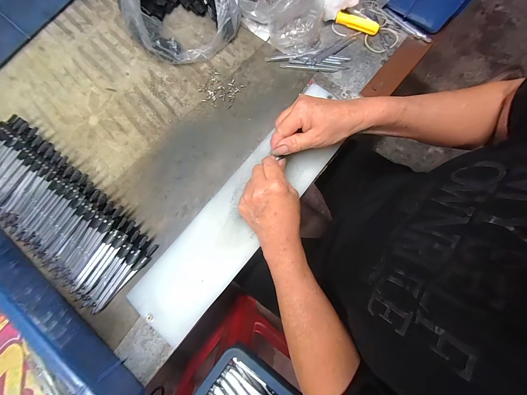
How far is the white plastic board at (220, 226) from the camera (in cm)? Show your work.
Edges: (336, 145), (170, 345)
True size: about 36.2 cm
Apparent size = sqrt((336 - 170)^2 + (345 - 145)^2) = 260 px
Focal length: about 230 px
Distance from the camera = focal length * true size / apparent size = 230 * 36.2 / 260 = 32.0 cm
